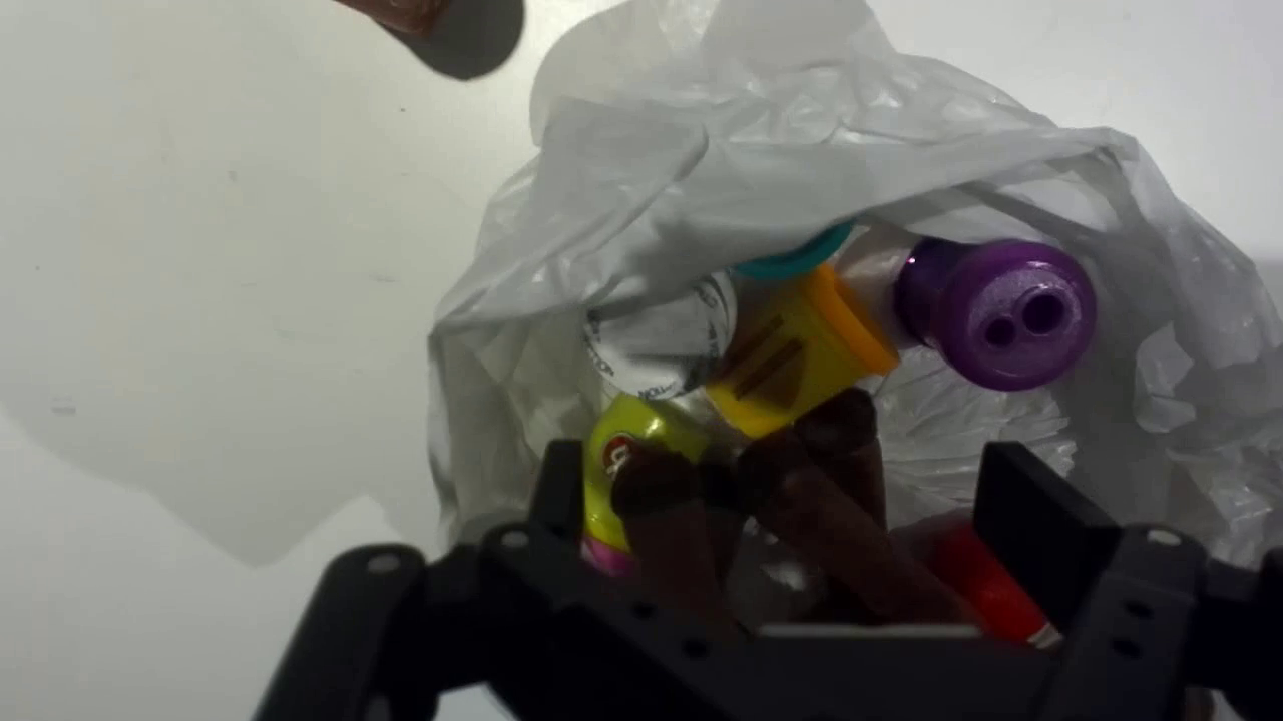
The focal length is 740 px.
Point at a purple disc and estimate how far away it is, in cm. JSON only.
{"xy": [995, 298], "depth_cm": 21.4}
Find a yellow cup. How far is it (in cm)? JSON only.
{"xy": [808, 346], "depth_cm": 23.6}
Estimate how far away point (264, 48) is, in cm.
26.7
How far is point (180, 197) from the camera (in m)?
0.285
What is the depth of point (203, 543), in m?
0.329
